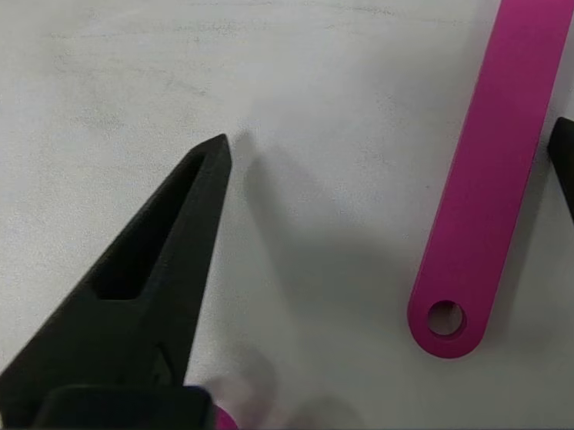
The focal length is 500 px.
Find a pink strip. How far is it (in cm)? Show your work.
Location: (468, 245)
Edges: (469, 106), (541, 126)
Span in the image = sqrt((541 - 469)^2 + (126 - 106)^2) = 75 px
True span: about 1.7 cm
Depth = focal length * true span / span in the image = 500 * 1.7 / 75 = 11.3 cm
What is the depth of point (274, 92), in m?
0.136
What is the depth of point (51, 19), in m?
0.148
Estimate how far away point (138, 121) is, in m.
0.139
